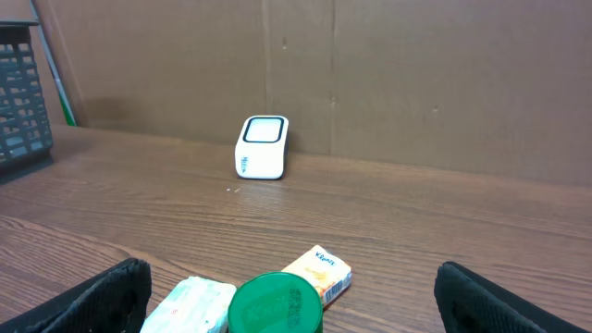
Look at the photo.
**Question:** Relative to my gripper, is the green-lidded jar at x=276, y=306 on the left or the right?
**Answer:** left

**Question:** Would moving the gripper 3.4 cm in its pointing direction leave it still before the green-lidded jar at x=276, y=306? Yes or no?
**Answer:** yes

